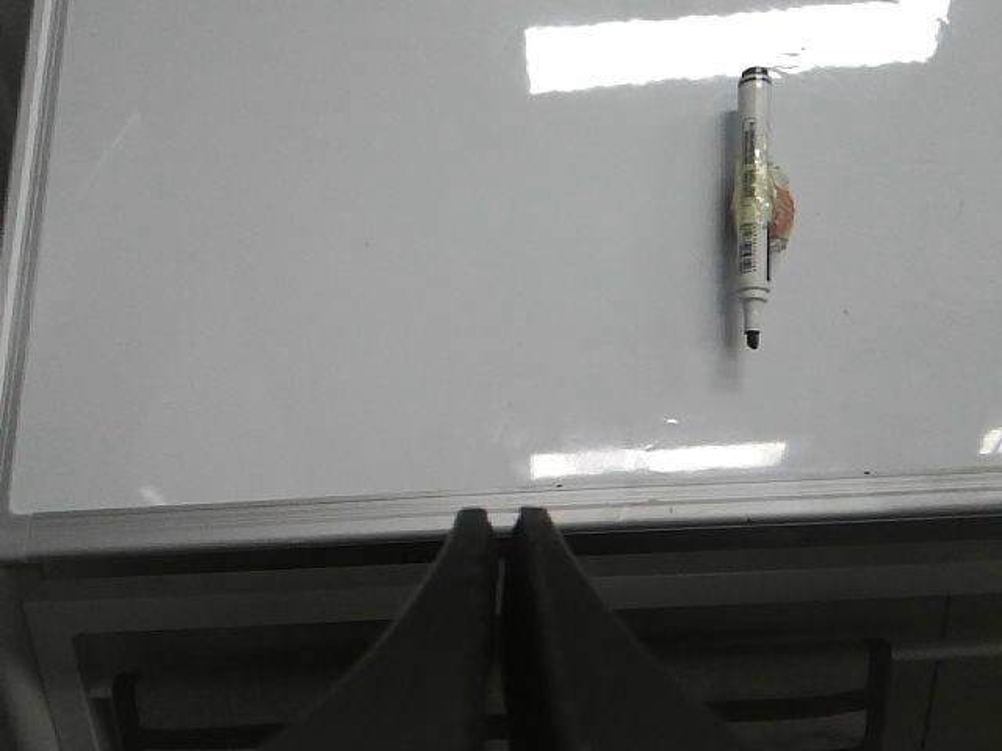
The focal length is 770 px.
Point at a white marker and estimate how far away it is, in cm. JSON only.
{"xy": [756, 86], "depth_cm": 36.5}
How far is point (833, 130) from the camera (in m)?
0.387
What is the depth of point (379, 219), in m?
0.372
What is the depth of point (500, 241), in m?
0.370
